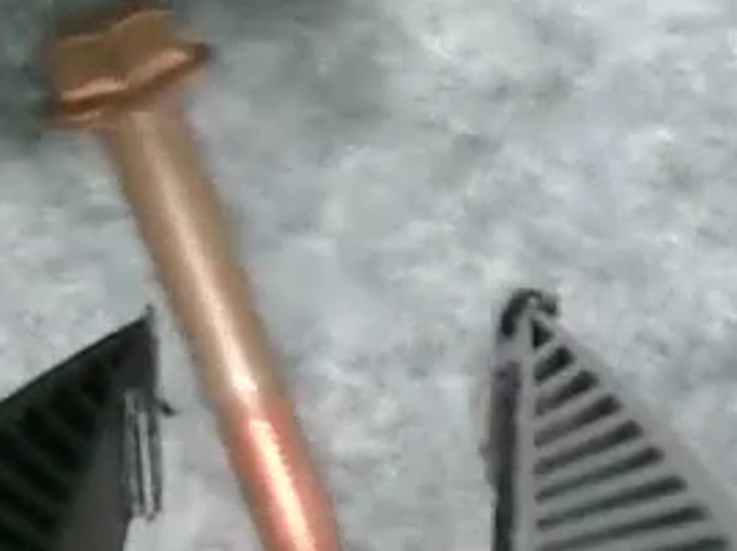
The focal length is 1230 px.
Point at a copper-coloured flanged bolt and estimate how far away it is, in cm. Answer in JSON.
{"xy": [193, 275], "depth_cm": 14.1}
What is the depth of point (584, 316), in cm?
16.1
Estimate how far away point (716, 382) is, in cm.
16.6
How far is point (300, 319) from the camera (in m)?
0.153
